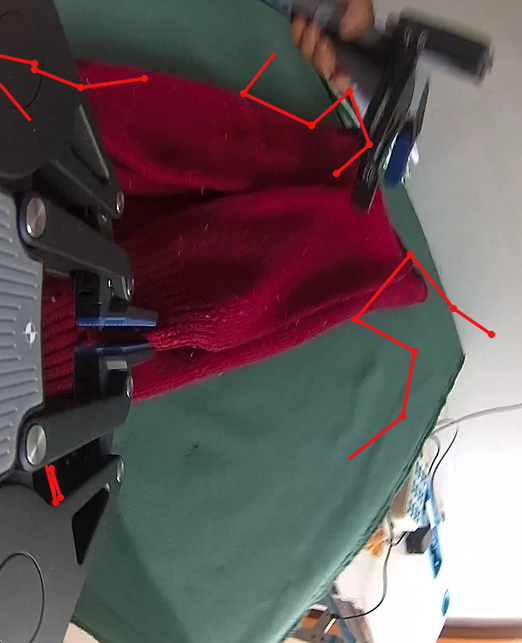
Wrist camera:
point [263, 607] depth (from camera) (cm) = 20.5
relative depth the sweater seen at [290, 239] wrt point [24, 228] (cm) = 21.5
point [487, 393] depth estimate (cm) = 72.2
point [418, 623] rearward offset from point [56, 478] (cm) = 55.3
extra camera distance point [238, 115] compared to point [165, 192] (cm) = 6.8
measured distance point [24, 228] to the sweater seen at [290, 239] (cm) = 22.7
